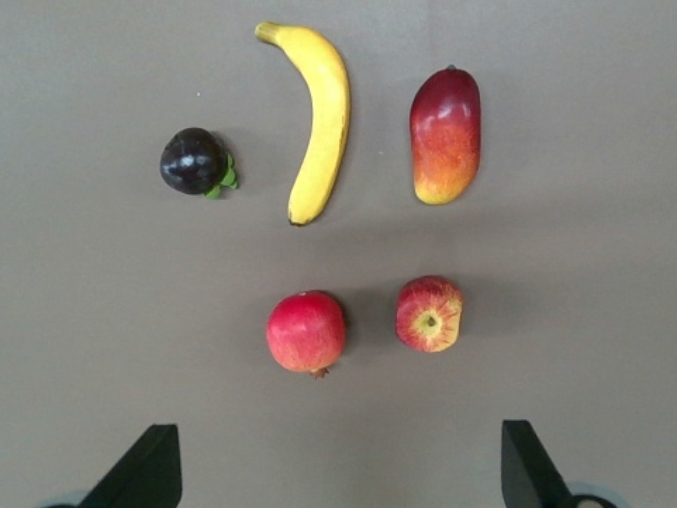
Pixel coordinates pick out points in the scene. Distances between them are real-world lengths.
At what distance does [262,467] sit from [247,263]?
0.820 ft

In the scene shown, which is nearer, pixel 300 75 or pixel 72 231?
pixel 300 75

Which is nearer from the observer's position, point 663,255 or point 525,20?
point 525,20

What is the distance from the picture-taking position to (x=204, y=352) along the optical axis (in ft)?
2.029

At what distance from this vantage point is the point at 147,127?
55.1 centimetres

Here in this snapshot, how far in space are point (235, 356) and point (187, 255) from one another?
12.3cm

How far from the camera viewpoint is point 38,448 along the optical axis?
68.9 cm

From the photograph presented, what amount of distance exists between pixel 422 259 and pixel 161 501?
429 millimetres

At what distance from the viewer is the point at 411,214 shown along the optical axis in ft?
1.764

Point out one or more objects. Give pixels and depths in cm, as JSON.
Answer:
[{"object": "fruits", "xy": [306, 332], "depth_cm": 52.4}, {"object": "banana", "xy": [320, 118], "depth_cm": 49.0}, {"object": "apple", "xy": [429, 314], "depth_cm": 50.5}]

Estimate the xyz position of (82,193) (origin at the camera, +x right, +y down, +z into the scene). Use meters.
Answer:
(-0.265, -0.063, 0.582)

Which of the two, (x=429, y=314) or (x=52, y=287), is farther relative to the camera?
(x=52, y=287)

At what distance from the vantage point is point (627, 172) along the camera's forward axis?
49.4 centimetres

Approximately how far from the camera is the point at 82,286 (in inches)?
24.21

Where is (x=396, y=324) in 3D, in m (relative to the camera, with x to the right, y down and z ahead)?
(0.056, 0.066, 0.519)

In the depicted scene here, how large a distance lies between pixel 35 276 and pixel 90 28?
0.273 metres

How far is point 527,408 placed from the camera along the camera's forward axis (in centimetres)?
58.2

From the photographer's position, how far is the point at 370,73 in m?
0.503
